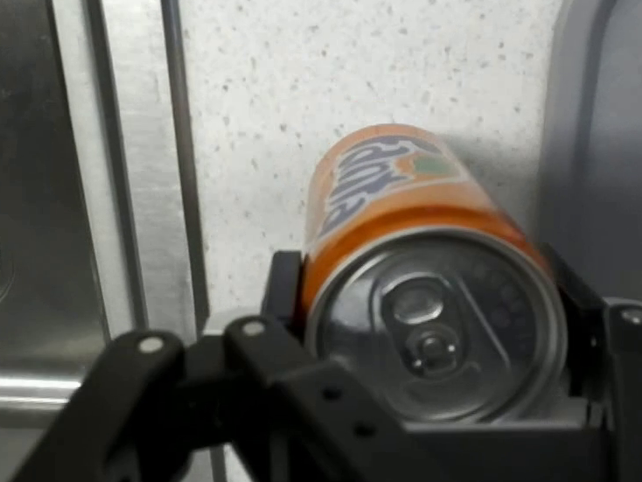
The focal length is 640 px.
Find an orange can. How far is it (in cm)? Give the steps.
Position in the image: (429, 298)
Edge pixels: (303, 272), (547, 272)
Size in pixels = 547 - 303 = 244 px
Actual size ≈ 5.2 cm
Distance = focal length · actual size / size in pixels = 640 · 5.2 / 244 = 13.6 cm
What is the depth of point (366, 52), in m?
0.238
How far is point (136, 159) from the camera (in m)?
0.259
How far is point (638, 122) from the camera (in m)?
0.234
